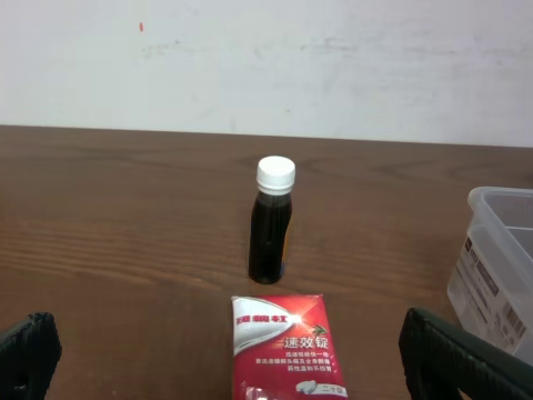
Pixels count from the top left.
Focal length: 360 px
Which direction and how far sideways to align the fingertips with the red packet? In inches, please. Answer: Right 1.6 inches.
Which direction and how far sideways to align the fingertips with the white cap? In inches, please. Answer: Right 1.7 inches.
Which direction and how far sideways to align the fingertips with the container at <511, 285>? In inches, please. Answer: Right 7.3 inches.
How far past the fingertips, in the pointing direction, is the red packet? In inches, please. Answer: 3.4 inches.
Tell me how far into the scene the white cap sits, measured from the camera. In inches, please. Answer: 11.1 inches.
With 2 inches more along my pointing direction, would I still be short of the container at <511, 285>? Answer: Yes.
